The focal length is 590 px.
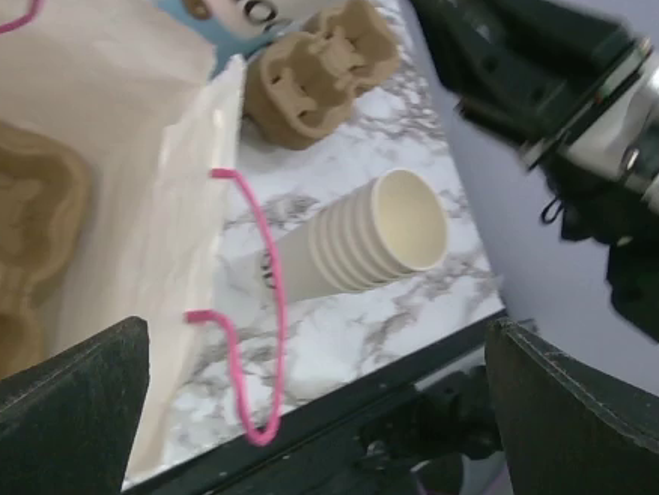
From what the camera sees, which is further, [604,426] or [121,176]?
[121,176]

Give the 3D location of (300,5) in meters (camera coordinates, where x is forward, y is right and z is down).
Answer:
(0.343, -0.017, -0.140)

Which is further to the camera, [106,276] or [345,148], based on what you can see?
[345,148]

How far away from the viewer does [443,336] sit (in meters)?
0.772

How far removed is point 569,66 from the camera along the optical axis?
0.281 m

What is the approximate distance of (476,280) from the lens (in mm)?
853

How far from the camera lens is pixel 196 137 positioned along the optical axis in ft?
1.028

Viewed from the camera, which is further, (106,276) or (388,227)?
(388,227)

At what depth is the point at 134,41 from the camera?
12.09 inches

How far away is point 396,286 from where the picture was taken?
2.425 ft

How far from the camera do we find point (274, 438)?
22.52 inches

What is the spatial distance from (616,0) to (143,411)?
756 millimetres

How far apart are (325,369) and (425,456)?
0.529 ft

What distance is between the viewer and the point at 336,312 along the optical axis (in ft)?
2.178

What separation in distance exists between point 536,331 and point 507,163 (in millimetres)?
264

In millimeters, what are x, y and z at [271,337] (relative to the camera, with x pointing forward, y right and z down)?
(599, -59, 92)

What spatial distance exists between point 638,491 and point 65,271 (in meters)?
0.419

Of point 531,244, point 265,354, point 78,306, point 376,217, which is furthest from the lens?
point 531,244

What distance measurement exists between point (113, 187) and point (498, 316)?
2.063 feet

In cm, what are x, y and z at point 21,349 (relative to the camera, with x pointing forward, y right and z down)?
(40.0, -20.8, 6.9)

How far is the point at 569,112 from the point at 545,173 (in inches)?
2.71

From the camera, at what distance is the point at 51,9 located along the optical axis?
0.952ft

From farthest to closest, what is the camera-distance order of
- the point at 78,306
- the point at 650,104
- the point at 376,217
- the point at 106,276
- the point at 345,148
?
the point at 345,148
the point at 376,217
the point at 78,306
the point at 106,276
the point at 650,104
